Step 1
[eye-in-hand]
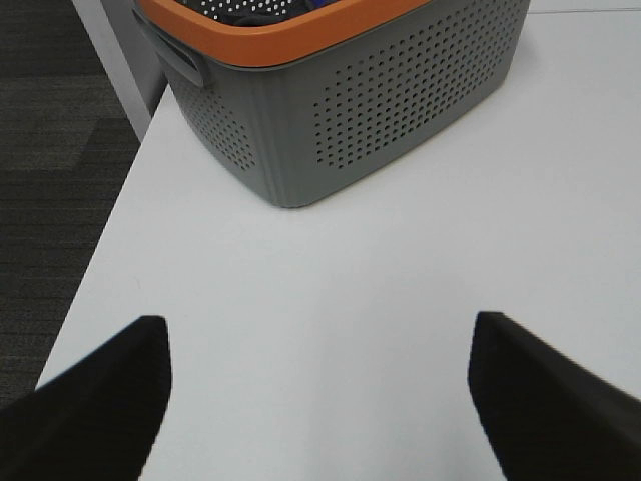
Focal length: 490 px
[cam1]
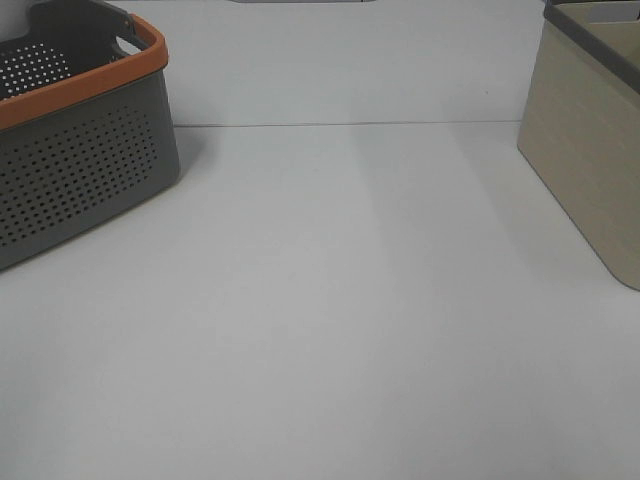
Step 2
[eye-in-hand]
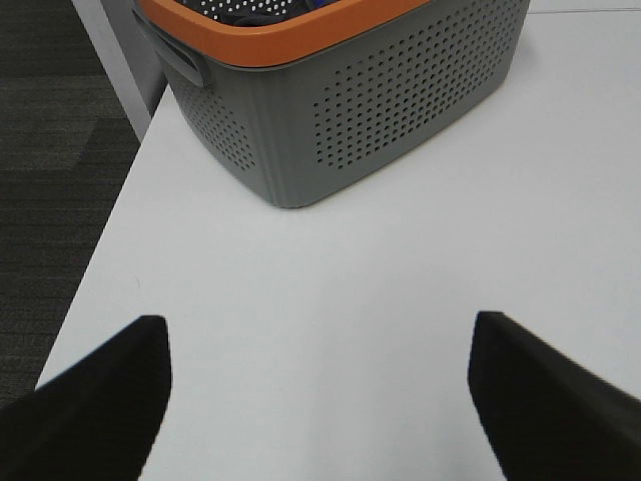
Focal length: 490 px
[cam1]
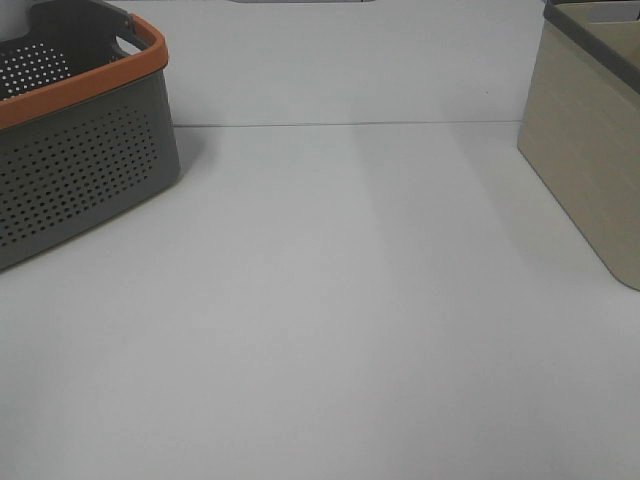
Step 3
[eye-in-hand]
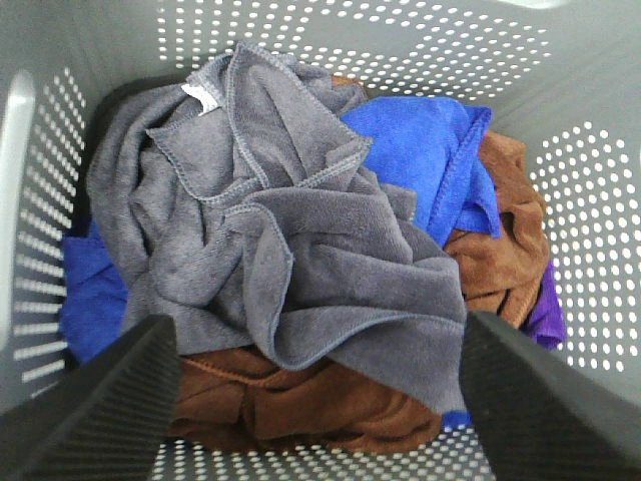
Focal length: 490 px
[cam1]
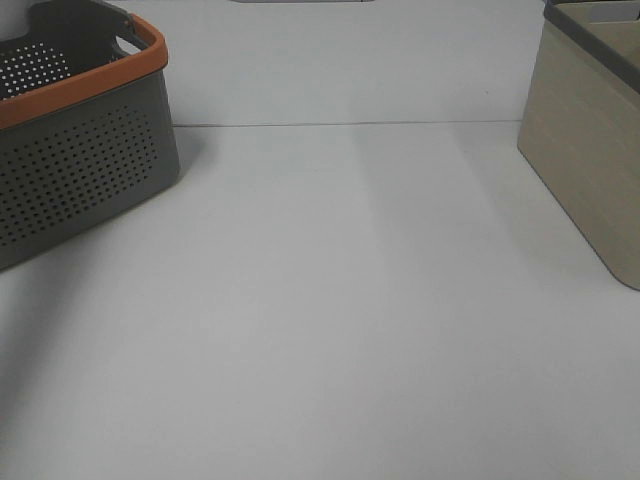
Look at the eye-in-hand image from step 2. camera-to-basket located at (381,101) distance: 42.0 centimeters
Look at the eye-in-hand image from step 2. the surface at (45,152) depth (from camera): 166.4 centimeters
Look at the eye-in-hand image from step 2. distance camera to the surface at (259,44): 31.6 centimeters
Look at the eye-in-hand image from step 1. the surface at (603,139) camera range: 50.3 centimeters
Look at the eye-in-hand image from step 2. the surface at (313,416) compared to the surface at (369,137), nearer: the surface at (313,416)
